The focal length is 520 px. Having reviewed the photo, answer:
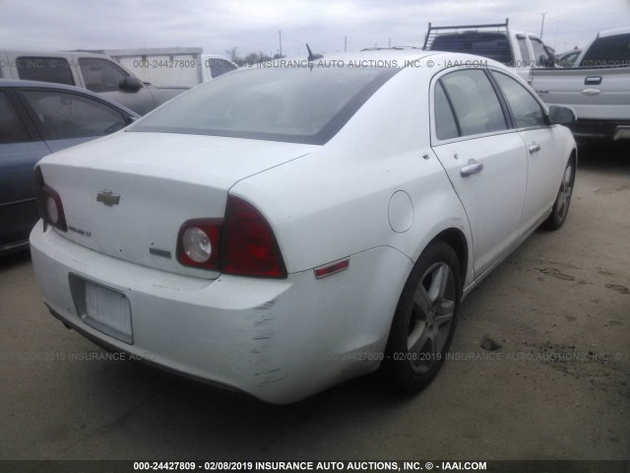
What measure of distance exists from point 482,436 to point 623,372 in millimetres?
959

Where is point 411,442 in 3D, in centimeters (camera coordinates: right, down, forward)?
(40, 85, 214)

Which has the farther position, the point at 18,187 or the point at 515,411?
the point at 18,187

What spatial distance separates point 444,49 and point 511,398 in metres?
7.94

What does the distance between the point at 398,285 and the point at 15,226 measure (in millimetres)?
3201

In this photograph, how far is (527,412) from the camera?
2.32 meters

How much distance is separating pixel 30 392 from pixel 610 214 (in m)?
5.22

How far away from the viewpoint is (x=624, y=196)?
5879mm

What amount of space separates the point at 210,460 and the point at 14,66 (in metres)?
6.08

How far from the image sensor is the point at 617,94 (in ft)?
21.6

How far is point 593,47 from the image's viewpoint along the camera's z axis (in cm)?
814

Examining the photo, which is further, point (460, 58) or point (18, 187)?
point (18, 187)

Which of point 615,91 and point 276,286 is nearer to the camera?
point 276,286

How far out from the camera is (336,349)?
1878 mm

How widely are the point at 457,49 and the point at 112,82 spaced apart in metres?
5.75

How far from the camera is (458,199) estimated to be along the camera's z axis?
97.3 inches

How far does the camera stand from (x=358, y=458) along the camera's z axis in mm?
2070

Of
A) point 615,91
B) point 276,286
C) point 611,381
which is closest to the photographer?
point 276,286

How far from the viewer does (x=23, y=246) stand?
400 centimetres

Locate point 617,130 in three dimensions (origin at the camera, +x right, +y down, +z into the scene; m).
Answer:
(3.93, -1.37, 6.74)

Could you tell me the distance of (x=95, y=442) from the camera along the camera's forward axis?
217 centimetres

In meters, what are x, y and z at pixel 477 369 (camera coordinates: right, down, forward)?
(0.83, 0.68, 2.65)

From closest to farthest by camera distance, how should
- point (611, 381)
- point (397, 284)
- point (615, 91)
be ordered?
1. point (397, 284)
2. point (611, 381)
3. point (615, 91)
